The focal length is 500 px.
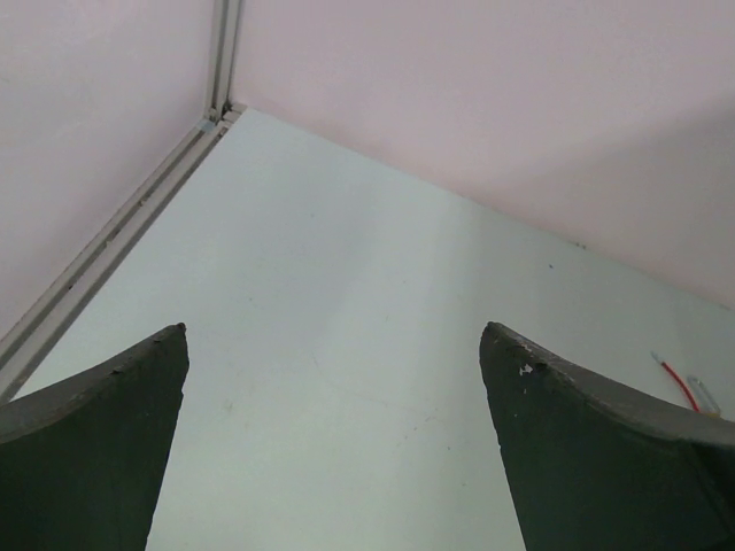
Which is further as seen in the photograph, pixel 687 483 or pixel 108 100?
pixel 108 100

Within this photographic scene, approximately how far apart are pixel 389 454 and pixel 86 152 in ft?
1.426

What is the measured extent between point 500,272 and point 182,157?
18.61 inches

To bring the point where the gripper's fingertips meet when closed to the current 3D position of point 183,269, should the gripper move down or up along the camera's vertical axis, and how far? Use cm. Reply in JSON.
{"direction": "up", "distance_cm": 2.6}

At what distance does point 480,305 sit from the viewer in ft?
2.147

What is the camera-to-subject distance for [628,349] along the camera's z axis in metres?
0.693

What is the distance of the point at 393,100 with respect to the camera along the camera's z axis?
2.355ft

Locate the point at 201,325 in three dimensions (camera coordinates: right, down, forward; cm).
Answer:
(-17.3, 5.2, 50.2)

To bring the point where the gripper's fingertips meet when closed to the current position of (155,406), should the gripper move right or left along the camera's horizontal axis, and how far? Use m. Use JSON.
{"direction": "left", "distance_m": 0.042}

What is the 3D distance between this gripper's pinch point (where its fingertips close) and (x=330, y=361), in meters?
0.386

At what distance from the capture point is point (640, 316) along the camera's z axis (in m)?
0.746

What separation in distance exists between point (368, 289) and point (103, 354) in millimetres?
300

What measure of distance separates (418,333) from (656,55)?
441 millimetres

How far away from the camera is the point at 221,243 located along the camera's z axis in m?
0.577

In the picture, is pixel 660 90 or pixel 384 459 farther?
pixel 660 90

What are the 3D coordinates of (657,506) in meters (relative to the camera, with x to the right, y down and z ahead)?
(0.040, 0.032, 0.070)

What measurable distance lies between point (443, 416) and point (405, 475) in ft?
0.271

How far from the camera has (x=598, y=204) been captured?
2.509ft

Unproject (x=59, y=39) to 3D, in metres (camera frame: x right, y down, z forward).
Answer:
(-0.252, -0.193, 0.386)

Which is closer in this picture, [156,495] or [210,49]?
[156,495]

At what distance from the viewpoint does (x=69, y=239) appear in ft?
1.706

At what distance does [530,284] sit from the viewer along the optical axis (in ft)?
2.338

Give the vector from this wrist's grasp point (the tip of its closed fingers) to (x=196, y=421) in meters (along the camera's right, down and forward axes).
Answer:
(-0.146, 0.115, 0.294)

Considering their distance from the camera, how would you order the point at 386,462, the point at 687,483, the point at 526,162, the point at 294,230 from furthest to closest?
the point at 526,162 > the point at 294,230 > the point at 386,462 > the point at 687,483

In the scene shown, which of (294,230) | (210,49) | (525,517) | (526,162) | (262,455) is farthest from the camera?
(526,162)

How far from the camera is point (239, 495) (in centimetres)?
41.7

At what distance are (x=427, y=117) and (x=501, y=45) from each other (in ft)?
0.448
